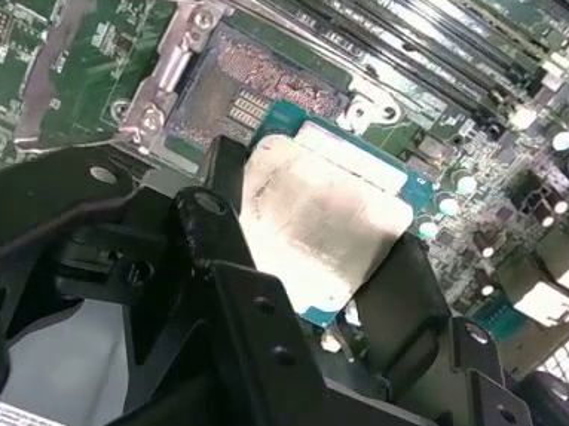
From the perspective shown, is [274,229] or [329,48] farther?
[329,48]

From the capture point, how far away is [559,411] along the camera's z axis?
10.8cm

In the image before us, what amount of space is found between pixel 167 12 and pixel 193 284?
0.520 ft

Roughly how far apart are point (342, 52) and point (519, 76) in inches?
2.69

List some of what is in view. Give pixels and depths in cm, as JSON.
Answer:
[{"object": "socket", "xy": [233, 92], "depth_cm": 23.6}, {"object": "cpu", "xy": [323, 232], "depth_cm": 14.8}]

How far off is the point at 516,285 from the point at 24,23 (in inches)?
9.13

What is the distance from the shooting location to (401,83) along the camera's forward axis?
0.777 feet

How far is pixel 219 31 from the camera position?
0.223 m

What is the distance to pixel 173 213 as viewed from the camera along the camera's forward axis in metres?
0.113

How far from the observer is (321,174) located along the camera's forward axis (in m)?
0.140

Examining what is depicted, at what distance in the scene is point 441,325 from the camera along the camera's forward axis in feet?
0.415

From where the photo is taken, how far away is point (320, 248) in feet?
0.494

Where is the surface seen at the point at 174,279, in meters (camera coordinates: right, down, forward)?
(-0.019, 0.012, 0.104)

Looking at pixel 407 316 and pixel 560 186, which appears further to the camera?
pixel 560 186

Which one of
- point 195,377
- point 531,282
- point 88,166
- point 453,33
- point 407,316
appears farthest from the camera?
point 531,282

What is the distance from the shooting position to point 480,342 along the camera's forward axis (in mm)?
121

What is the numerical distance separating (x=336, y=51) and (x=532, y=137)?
0.090m

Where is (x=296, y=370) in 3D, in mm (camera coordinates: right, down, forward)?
(2, 21, 78)
